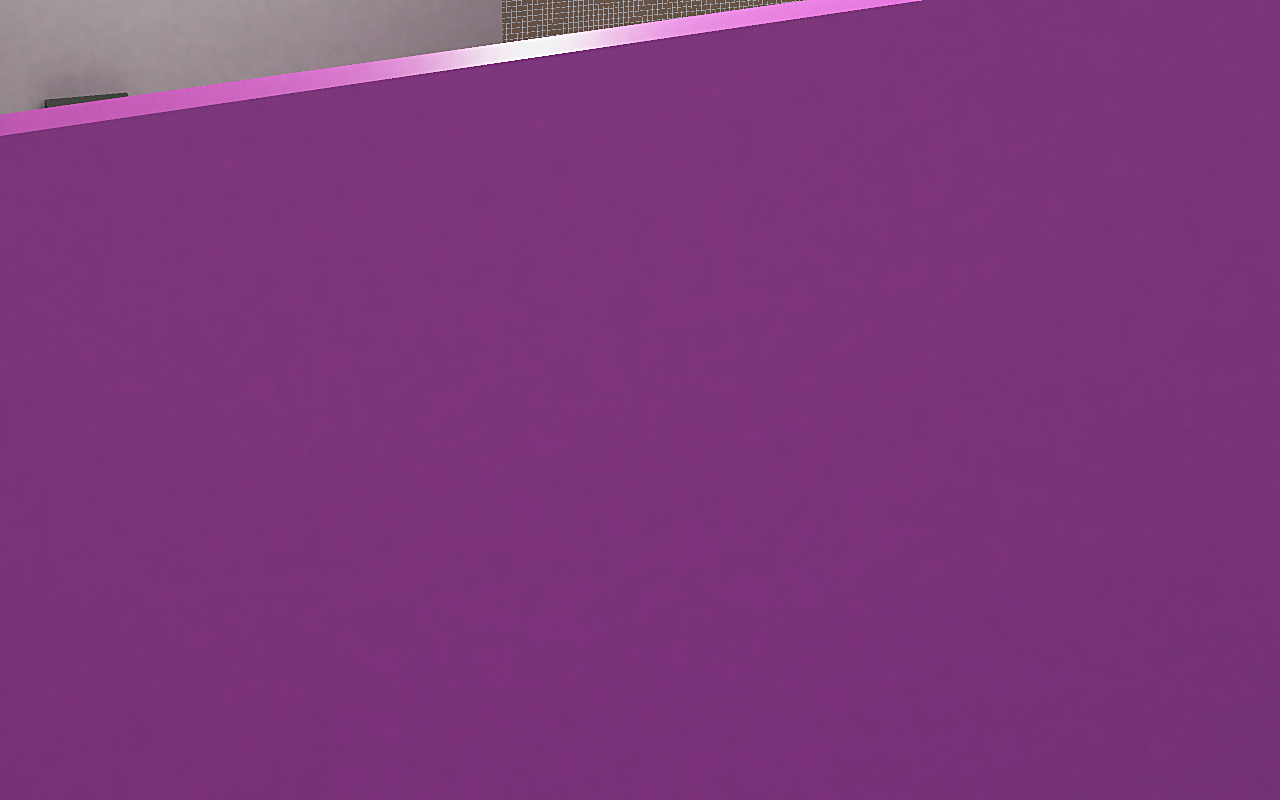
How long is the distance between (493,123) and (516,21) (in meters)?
4.290

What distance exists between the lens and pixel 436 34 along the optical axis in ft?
4.640

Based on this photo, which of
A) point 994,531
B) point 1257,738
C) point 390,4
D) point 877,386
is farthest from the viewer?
point 390,4

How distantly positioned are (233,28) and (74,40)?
0.107 m

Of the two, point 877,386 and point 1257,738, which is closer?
point 877,386

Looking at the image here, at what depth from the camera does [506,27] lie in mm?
4818

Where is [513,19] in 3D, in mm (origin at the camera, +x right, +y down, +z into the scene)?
(-311, -935, 4817)

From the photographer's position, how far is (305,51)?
4.541ft

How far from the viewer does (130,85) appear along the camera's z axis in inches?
53.10

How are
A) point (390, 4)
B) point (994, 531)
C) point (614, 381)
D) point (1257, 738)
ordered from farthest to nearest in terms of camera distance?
point (390, 4), point (1257, 738), point (994, 531), point (614, 381)

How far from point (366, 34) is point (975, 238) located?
0.742 meters

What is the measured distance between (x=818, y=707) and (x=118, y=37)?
0.772 meters

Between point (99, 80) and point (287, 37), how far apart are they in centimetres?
13.2

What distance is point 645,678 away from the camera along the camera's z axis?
2.463 ft

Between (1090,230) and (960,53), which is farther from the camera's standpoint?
(1090,230)

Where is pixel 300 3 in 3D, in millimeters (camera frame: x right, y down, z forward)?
(-237, -277, 1369)

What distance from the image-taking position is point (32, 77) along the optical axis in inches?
52.07

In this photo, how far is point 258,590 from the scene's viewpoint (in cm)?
64.2

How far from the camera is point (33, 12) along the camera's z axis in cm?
130.6

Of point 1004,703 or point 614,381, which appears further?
point 1004,703

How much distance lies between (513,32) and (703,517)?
13.835 feet

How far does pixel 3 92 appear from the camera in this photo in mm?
1319

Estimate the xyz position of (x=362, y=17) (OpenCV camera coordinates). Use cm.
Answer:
(-19.7, -27.1, 138.9)
